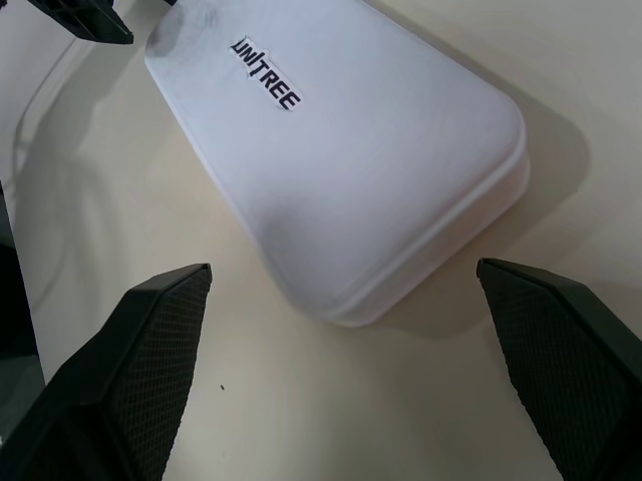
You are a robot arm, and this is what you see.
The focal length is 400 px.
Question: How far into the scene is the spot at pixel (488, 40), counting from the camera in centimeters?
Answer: The spot at pixel (488, 40) has a depth from the camera of 13.7 cm.

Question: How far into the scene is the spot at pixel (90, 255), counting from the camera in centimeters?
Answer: The spot at pixel (90, 255) has a depth from the camera of 21.6 cm.

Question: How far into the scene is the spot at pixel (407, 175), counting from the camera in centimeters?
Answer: The spot at pixel (407, 175) has a depth from the camera of 9.8 cm.

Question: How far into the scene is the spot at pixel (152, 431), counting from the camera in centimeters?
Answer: The spot at pixel (152, 431) has a depth from the camera of 6.7 cm.

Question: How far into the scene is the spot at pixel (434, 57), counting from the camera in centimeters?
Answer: The spot at pixel (434, 57) has a depth from the camera of 11.0 cm.

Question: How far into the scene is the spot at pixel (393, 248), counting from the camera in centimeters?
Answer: The spot at pixel (393, 248) has a depth from the camera of 9.5 cm.

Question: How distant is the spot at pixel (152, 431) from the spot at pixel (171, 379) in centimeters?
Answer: From the spot at pixel (171, 379) to the spot at pixel (152, 431) it is 1.0 cm.

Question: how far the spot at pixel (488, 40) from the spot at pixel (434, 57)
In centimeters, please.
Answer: The vector from the spot at pixel (488, 40) to the spot at pixel (434, 57) has a length of 4.3 cm.

